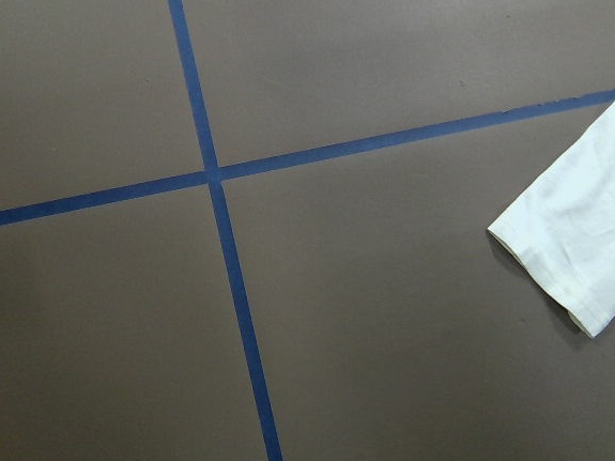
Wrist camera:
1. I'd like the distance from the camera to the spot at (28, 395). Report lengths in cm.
I'd say 33.9cm.
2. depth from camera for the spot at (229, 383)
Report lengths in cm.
It's about 35.5cm away.
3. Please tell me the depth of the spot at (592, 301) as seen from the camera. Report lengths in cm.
Approximately 38.9cm.
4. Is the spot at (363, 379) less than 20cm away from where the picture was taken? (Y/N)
N
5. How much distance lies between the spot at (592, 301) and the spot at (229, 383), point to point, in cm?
I get 28.6cm.
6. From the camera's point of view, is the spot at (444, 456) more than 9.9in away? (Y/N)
Y
